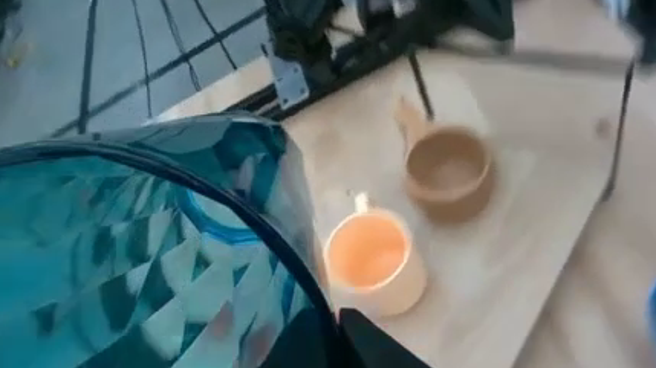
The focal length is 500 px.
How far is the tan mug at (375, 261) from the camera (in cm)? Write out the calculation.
True span ≈ 11.0 cm
Edge pixels: (332, 233), (421, 293)
Apparent span = sqrt((421 - 332)^2 + (293 - 233)^2) = 107 px
Distance = focal length * true span / apparent span = 500 * 11.0 / 107 = 51.4 cm
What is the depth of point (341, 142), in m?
0.740
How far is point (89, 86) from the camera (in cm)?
321.3
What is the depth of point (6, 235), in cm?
13.2
